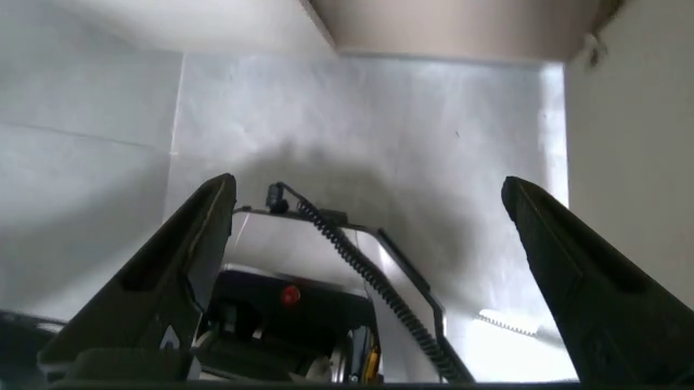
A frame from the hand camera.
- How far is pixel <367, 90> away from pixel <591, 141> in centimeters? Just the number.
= 43.1
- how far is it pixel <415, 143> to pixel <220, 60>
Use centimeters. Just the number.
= 50.6
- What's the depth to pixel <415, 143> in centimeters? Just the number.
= 75.1
